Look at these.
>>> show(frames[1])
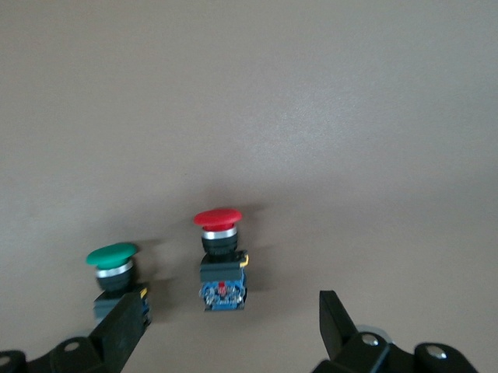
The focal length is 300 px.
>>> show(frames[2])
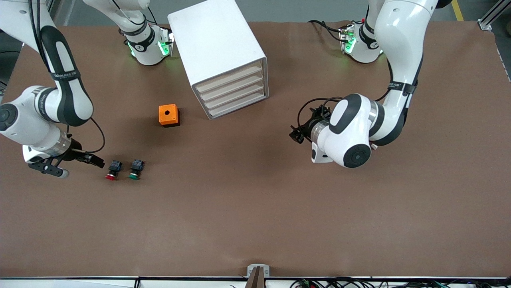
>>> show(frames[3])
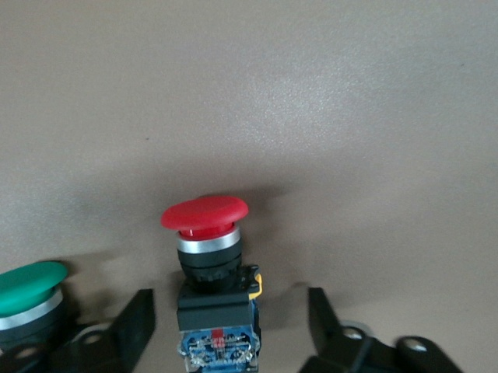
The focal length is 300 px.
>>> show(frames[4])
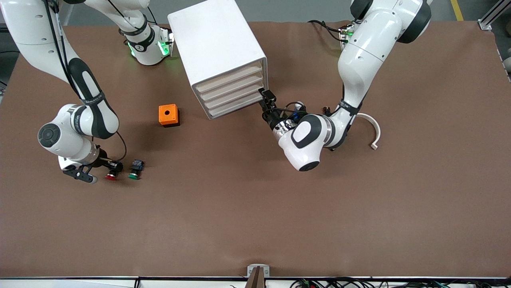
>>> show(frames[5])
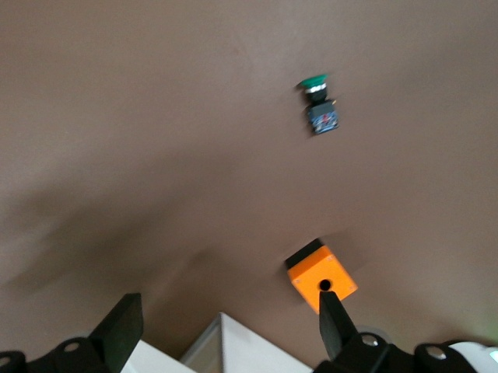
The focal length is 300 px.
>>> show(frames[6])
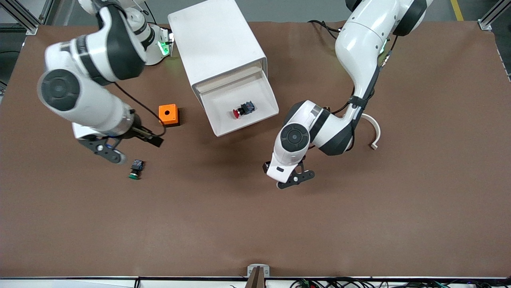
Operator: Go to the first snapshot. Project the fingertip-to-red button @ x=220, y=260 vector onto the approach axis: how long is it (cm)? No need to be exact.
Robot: 8 cm
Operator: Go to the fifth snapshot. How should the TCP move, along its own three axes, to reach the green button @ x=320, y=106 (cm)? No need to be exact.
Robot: 11 cm to the right, then 14 cm up, then 28 cm forward
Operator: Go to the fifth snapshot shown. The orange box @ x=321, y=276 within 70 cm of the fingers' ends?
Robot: Yes
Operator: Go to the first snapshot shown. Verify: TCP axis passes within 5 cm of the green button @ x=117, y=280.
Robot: No
